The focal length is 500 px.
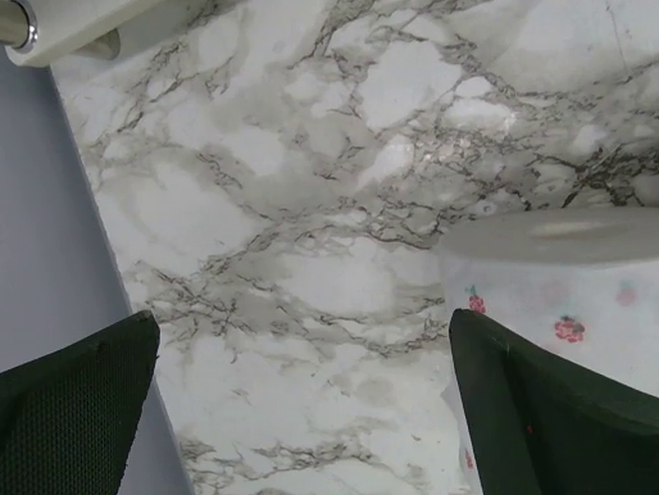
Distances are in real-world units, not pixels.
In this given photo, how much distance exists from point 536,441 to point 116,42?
36.7 cm

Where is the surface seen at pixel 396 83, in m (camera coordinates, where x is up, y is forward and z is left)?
(0.089, 0.277, -0.037)

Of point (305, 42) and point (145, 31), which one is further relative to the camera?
point (145, 31)

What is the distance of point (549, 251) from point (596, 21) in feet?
0.425

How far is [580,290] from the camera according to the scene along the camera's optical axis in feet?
0.537

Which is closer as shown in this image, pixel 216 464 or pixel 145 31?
pixel 145 31

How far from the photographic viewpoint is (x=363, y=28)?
278 millimetres

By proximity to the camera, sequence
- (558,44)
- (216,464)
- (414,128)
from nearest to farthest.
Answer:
(558,44)
(414,128)
(216,464)

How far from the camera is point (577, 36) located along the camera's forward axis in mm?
236

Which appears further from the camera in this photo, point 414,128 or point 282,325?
point 282,325

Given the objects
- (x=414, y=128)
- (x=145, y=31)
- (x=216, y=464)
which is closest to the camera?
(x=414, y=128)

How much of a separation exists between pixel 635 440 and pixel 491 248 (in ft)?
0.432

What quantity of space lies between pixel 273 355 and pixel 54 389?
273mm

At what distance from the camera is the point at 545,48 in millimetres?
242

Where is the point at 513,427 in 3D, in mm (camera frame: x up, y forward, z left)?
(-37, 101, -37)

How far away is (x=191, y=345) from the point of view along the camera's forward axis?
392 millimetres

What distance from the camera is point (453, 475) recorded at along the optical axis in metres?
0.318

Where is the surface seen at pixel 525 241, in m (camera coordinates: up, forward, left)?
(0.002, 0.189, -0.074)

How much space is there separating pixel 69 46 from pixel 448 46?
22.1cm

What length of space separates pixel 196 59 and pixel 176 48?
0.018 m

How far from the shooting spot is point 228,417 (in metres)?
0.394

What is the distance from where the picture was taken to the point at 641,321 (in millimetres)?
162

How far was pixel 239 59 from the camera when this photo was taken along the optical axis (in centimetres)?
31.6
